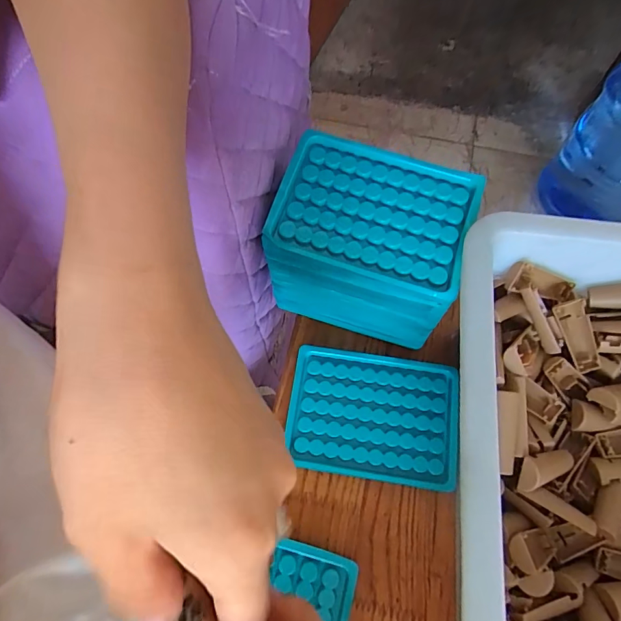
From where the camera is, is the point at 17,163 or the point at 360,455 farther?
the point at 360,455

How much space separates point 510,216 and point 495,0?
130.3 centimetres

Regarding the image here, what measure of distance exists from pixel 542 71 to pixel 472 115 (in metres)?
0.203

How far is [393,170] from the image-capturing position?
0.295 metres

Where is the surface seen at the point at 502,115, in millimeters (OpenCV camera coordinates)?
(506, -513, 1114)

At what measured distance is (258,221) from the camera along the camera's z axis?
0.302m

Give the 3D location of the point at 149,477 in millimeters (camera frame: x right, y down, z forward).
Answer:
(-41, 43, 108)

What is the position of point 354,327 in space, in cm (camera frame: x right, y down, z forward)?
(3.8, 1.4, 35.9)

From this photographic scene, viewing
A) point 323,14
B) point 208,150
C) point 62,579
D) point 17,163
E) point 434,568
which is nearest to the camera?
point 208,150

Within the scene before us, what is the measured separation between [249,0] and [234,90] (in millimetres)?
40

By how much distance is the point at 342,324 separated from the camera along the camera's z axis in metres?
0.365

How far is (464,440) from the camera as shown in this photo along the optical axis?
0.224 m

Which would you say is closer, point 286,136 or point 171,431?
point 171,431

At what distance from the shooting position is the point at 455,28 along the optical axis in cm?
122.1

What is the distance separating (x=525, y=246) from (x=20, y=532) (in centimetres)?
37.2

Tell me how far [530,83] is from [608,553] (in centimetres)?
117.2

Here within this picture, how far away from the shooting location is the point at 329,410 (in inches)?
13.40

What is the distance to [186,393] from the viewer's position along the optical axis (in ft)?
0.372

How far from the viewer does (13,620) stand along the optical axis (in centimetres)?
24.6

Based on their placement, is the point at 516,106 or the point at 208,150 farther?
the point at 516,106

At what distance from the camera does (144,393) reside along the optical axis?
10.6 cm

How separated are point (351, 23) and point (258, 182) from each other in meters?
1.297

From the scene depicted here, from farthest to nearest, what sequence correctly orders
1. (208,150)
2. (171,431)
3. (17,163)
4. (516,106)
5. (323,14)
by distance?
(323,14) > (516,106) > (17,163) > (208,150) > (171,431)
